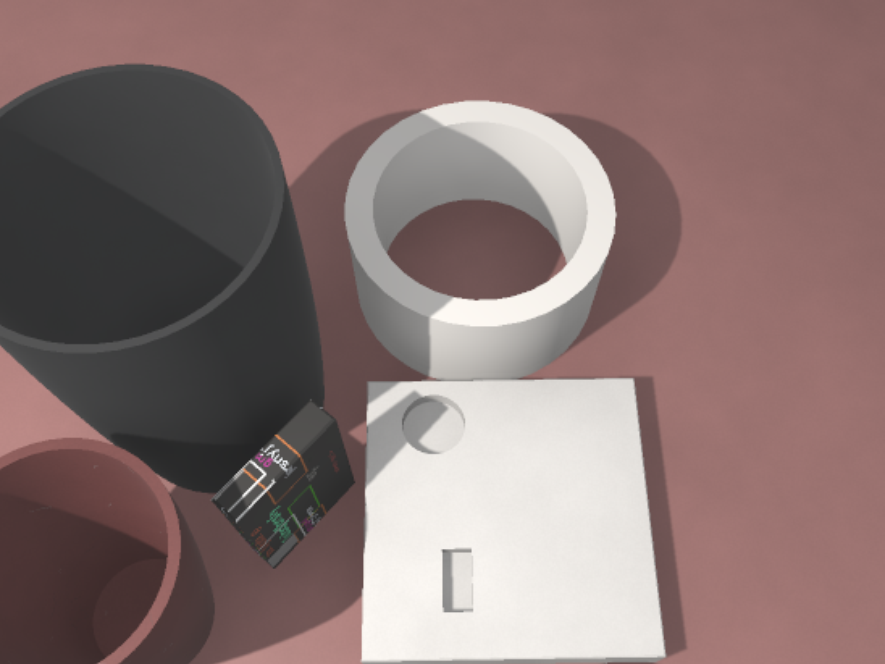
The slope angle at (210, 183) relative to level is 89 degrees.
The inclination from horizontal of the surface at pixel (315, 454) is 90 degrees.
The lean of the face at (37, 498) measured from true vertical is 6 degrees.
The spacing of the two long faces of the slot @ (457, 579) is 1.0 cm.
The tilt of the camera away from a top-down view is 27 degrees.
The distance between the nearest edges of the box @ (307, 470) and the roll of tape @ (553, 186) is 4.8 cm.
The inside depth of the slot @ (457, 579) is 0.5 cm.
